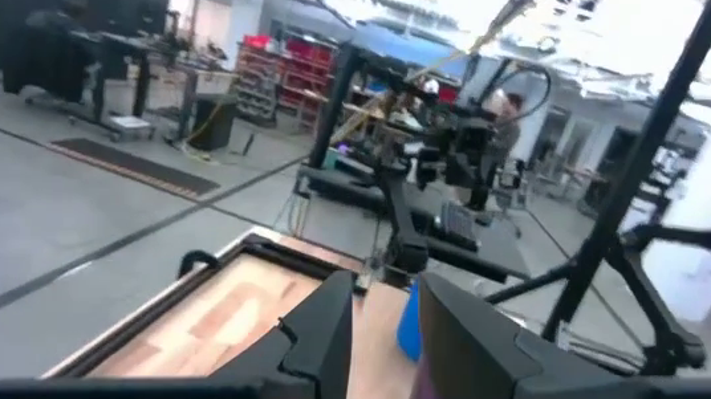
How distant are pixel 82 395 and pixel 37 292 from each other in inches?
97.44

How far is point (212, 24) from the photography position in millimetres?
4923

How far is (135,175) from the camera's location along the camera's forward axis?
353.1 cm

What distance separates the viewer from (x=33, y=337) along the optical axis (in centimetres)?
171.9

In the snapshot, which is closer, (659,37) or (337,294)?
(337,294)

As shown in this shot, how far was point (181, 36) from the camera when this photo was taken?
4792 mm

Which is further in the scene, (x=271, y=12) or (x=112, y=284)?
(x=271, y=12)

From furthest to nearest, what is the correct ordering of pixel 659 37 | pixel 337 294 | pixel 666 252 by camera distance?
pixel 659 37 → pixel 666 252 → pixel 337 294

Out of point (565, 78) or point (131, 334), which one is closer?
point (131, 334)

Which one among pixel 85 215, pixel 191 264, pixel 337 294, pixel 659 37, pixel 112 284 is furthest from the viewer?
pixel 659 37

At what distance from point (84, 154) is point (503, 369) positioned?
4.302m

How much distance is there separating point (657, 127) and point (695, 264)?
3.786 m

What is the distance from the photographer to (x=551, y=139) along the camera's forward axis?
5098mm

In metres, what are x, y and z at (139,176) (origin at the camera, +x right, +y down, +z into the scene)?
(-1.802, -0.187, 3.548)

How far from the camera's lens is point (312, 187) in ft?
4.708

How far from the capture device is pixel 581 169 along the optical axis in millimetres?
5104

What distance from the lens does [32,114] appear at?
4.202 m

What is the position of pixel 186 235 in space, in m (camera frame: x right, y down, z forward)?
(-1.136, 0.241, 2.851)

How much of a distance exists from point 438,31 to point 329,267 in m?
4.477

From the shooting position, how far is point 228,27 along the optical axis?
4974 millimetres

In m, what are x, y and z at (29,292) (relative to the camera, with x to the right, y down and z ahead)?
(-1.530, 0.436, 1.953)

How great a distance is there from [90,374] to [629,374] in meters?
1.073

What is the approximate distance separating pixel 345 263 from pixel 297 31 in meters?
4.541
